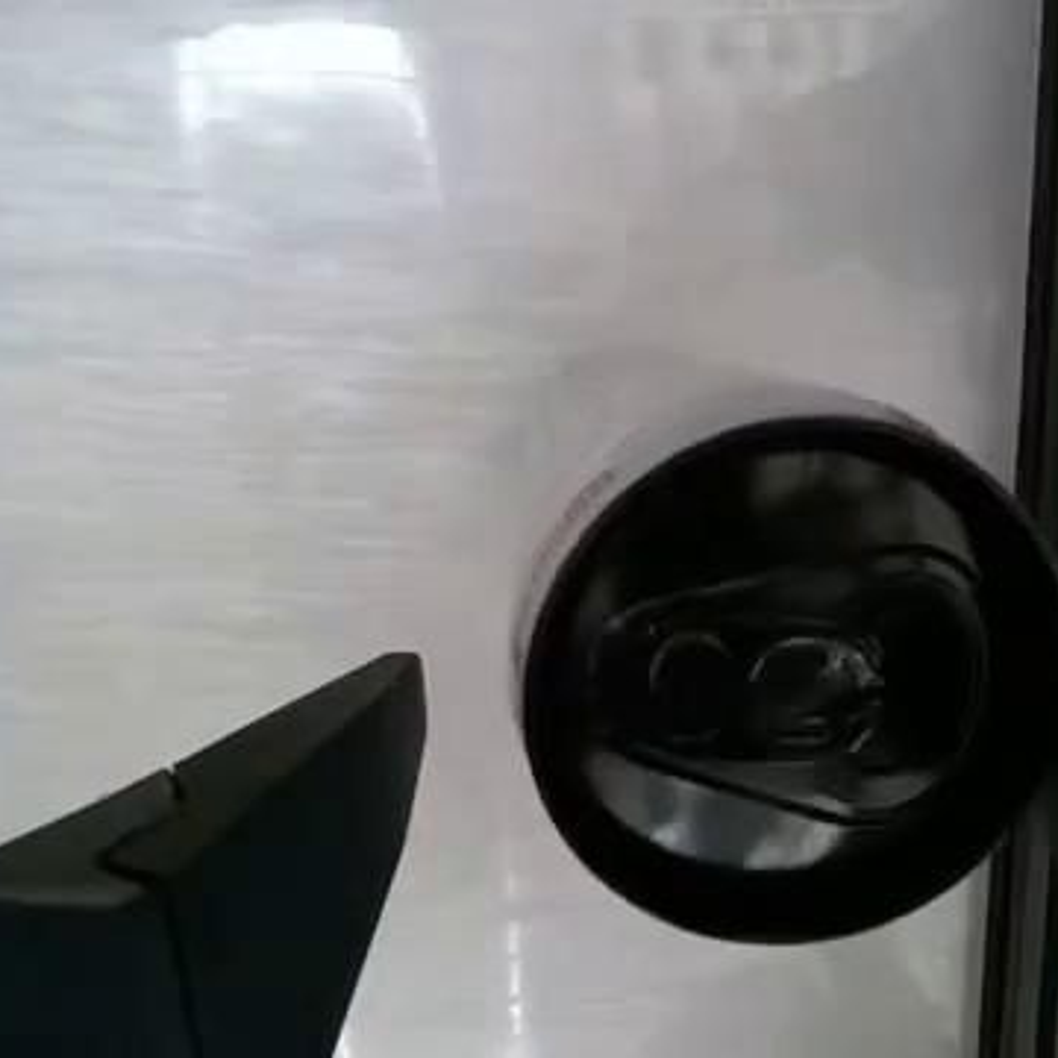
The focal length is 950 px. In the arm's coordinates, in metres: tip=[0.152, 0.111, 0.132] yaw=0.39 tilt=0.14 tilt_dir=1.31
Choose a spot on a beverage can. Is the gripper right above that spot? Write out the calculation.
Beverage can: pixel (780, 683)
Where the gripper would land: (731, 694)
Offset right in the picture ≈ 0.002 m
Offset up in the picture ≈ 0.007 m
Picture right, in the arm's axes = (cos(yaw), sin(yaw)) = (cos(0.39), sin(0.39)) = (0.925, 0.380)
Picture up, in the arm's axes = (-sin(yaw), cos(yaw)) = (-0.380, 0.925)
Move = offset right × picture right + offset up × picture up = 0.002 × (0.925, 0.380) + 0.007 × (-0.380, 0.925) = (-0.001, 0.007) m
New position = tip + move = (0.152, 0.111) + (-0.001, 0.007) = (0.151, 0.118) m
Length of the move = √((-0.001)² + 0.007²) = 0.007 m
Lined up (within 0.02 m)? 0.007 < 0.02, so yes
